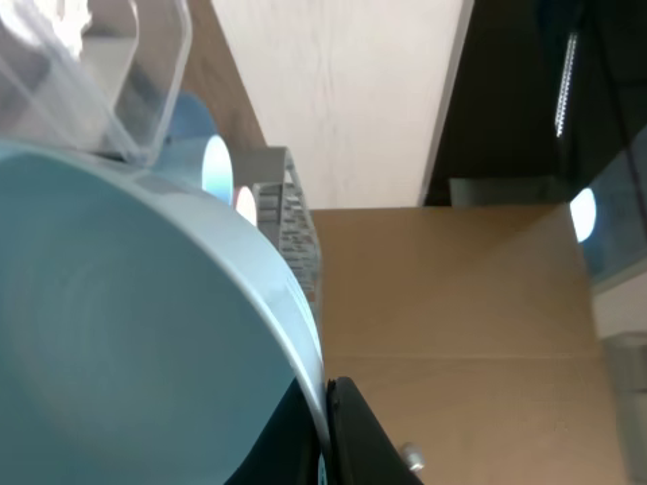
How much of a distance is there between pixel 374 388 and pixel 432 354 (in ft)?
0.55

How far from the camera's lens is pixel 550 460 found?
1.00 meters

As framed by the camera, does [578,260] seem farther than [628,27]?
No

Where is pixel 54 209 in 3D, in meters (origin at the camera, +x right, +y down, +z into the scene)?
(-0.073, -0.009, 0.118)

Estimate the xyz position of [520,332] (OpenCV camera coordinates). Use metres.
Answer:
(0.495, 0.225, 1.100)

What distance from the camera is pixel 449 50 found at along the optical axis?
684 millimetres

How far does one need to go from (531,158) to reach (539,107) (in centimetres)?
19.7

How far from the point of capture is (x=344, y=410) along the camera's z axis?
7.6 cm

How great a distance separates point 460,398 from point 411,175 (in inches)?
21.81

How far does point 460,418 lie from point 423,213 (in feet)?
1.77

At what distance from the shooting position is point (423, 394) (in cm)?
107.5

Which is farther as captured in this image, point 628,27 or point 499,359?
point 628,27

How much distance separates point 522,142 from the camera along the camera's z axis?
1633 millimetres

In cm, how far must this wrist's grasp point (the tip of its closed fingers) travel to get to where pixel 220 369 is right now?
5.1

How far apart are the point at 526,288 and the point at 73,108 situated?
3.756 ft

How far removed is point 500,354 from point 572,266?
305 mm

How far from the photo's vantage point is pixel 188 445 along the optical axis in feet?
0.47

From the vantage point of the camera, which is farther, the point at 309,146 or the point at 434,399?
the point at 434,399

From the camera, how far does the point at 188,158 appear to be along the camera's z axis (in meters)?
0.34

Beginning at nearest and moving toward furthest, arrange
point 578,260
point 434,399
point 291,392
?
point 291,392 → point 434,399 → point 578,260

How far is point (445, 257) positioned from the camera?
46.58 inches

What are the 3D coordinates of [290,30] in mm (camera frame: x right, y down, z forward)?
(-49, -315, 647)

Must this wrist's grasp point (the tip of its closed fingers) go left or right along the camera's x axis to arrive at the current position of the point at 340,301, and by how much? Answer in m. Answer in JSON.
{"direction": "right", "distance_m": 0.047}

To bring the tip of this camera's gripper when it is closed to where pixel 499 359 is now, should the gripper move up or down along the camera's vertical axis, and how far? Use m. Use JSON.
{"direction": "down", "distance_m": 0.254}

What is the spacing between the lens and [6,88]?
0.816 ft

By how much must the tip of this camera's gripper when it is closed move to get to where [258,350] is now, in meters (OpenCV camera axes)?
(-0.017, -0.002, 0.033)

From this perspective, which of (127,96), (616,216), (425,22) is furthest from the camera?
(616,216)
